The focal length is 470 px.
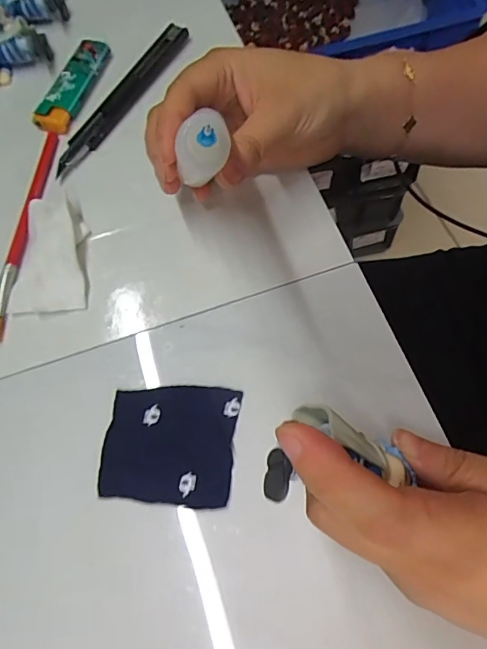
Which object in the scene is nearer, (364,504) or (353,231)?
(364,504)

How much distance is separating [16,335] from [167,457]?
10.8cm

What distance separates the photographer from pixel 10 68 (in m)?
0.331

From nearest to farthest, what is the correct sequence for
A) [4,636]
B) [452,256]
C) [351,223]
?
[4,636] < [452,256] < [351,223]

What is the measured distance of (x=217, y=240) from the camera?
0.271m

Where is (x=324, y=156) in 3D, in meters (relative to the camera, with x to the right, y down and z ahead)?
(0.048, -0.098, 0.273)

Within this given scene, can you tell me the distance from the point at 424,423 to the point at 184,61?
0.295 meters

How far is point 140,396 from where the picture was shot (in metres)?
0.233

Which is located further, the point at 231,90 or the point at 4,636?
the point at 231,90

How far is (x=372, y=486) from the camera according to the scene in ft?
0.429

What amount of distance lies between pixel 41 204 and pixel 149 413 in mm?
137

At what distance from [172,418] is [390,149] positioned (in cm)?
21.5

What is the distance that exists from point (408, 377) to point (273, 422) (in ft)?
0.236

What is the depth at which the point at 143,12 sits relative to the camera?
2.064ft

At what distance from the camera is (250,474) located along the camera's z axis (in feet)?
0.709

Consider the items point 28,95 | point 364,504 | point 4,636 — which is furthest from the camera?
point 28,95

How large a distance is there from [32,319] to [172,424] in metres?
0.099

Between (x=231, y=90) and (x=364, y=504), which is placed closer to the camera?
(x=364, y=504)

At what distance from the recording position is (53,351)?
0.246 meters

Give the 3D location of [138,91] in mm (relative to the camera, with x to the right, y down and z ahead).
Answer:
(-70, -156, 311)

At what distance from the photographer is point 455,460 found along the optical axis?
6.67 inches

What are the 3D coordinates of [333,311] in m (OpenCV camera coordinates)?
(0.048, -0.007, 0.250)

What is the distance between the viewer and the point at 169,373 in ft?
0.778
